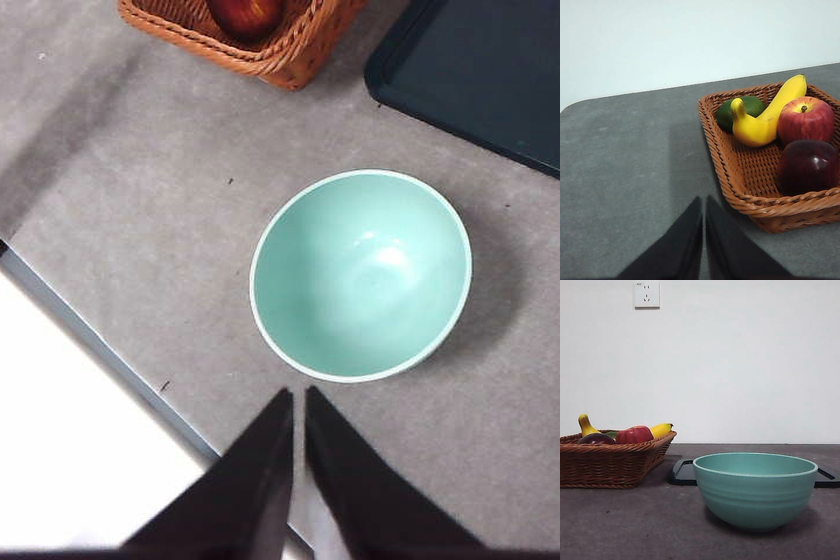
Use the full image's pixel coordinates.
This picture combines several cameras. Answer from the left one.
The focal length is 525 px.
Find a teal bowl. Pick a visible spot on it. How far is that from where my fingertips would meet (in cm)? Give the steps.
Where the fingertips would meet: at (300, 405), depth ≈ 12.3 cm
Teal bowl: at (361, 274), depth ≈ 33.3 cm
Forward = object depth - fingertip depth = 33.3 - 12.3 = 21.0 cm
Right of the fingertips ≈ 4.0 cm
Down from the fingertips ≈ -3.2 cm
Distance = √(forward² + right² + down²) = √(21.0² + 4.0² + (-3.2)²) = 21.6 cm
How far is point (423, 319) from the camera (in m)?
0.301
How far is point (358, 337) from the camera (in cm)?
31.7
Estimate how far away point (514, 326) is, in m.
0.294
